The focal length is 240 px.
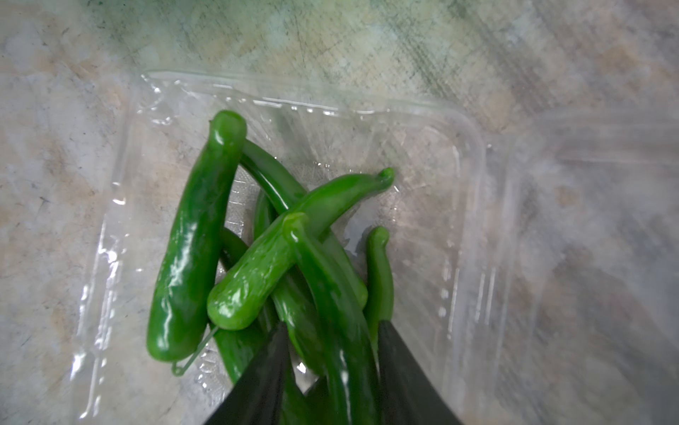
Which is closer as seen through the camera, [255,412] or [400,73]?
[255,412]

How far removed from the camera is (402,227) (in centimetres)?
13.5

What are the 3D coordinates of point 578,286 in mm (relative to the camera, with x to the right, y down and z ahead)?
(134, 42, 128)

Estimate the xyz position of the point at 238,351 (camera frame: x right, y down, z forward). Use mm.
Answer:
(-35, 52, 90)

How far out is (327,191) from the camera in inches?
3.94

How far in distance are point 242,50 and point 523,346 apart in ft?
0.737

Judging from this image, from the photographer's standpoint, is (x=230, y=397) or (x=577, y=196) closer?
(x=230, y=397)

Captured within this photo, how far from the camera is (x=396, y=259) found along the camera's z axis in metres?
0.134

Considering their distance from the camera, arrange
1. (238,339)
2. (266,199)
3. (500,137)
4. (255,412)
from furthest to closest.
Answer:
1. (500,137)
2. (266,199)
3. (238,339)
4. (255,412)

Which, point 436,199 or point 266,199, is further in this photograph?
point 436,199

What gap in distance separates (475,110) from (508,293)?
0.096 m

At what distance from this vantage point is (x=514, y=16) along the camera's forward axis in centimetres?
13.6

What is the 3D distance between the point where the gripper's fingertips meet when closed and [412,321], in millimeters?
59

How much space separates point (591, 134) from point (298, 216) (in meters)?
0.167

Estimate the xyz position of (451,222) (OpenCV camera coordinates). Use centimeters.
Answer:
(6.7, 1.0, 13.3)

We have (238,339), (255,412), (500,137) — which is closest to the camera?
(255,412)

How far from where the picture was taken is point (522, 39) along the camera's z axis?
13.6 cm

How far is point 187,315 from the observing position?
87 millimetres

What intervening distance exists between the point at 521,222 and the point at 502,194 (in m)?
0.017

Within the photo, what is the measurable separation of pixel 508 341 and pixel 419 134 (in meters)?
0.116

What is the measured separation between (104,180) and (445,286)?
21.1cm

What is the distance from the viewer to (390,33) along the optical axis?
0.459 ft

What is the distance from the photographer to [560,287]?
129 millimetres

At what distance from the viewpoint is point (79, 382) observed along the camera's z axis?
0.142 metres

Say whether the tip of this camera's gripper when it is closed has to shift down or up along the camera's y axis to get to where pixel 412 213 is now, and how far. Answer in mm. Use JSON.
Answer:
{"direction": "up", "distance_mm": 46}

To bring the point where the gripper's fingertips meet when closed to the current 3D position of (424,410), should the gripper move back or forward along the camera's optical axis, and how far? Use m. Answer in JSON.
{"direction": "back", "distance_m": 0.038}

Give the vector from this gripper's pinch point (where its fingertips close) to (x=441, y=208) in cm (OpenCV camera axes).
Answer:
(6.1, -4.8, 3.9)
